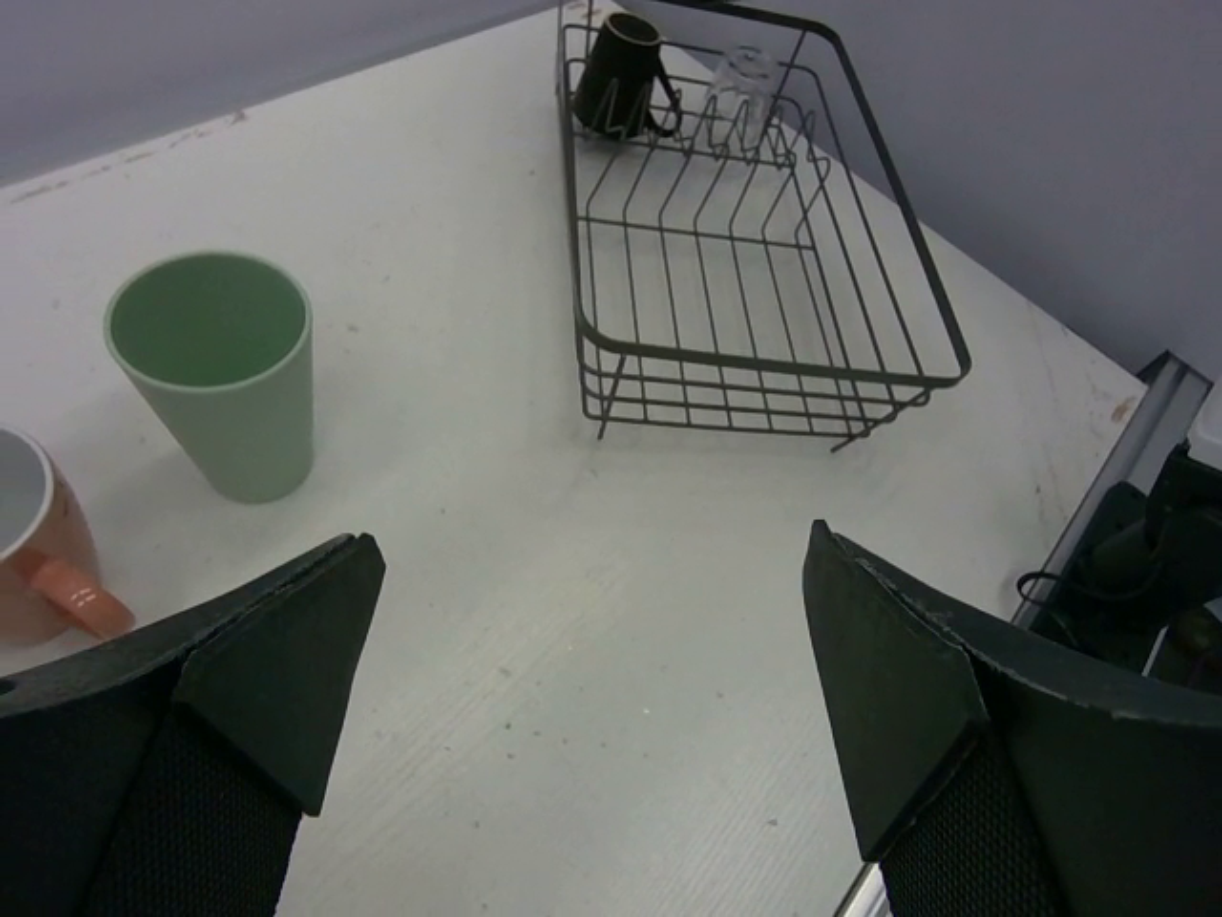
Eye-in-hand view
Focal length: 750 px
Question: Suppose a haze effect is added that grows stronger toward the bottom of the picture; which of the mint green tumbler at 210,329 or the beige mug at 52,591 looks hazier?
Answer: The beige mug.

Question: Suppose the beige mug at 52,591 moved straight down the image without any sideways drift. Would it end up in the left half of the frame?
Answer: Yes.

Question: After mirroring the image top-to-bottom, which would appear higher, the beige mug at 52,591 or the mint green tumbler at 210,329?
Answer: The beige mug.

